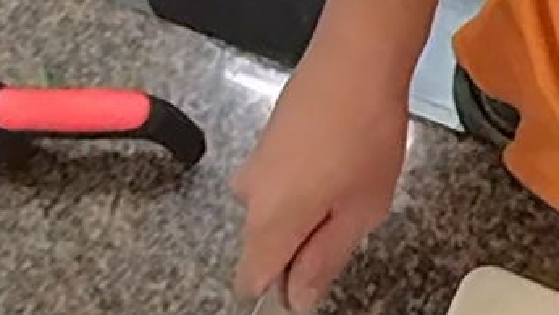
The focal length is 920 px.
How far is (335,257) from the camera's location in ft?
1.500

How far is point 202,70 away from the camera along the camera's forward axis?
25.79 inches

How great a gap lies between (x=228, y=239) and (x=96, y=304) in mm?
89

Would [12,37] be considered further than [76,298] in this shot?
Yes

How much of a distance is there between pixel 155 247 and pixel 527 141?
244mm

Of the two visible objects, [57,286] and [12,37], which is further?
[12,37]

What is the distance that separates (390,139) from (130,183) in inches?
9.43

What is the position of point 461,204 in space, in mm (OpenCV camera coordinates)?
(115, 30, 578)

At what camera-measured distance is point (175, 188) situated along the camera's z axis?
0.617 meters

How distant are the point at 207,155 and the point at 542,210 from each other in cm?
22.1

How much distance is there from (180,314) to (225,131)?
0.409 feet

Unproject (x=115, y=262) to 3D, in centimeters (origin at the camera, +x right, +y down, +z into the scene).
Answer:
(-10.2, 6.5, 60.2)

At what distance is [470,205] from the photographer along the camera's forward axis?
57.6 cm

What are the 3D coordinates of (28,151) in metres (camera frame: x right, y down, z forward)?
(-0.167, -0.005, 0.646)

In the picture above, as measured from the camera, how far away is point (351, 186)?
43.7 centimetres

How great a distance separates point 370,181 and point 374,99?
0.039 m

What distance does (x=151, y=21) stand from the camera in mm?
683

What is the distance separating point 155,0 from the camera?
1.571 metres

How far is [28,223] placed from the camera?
625 millimetres

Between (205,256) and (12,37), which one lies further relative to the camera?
(12,37)

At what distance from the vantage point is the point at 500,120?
21.66 inches
